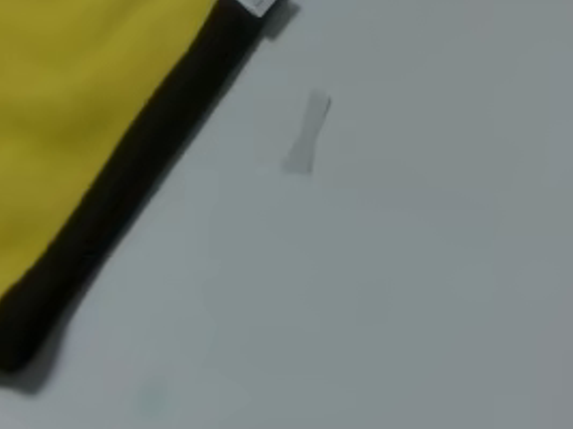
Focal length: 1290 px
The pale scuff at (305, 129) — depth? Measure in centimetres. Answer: 48.4 cm.
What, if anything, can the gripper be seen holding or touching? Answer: Nothing; no gripper is visible
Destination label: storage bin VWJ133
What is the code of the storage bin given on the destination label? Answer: VWJ133
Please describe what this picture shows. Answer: The picture shows part of a yellow item with a black border on a plain, light grey surface that bears a pale mark.
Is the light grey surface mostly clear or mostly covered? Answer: Mostly clear
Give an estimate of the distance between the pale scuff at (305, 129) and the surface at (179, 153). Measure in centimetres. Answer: 4.8 cm.
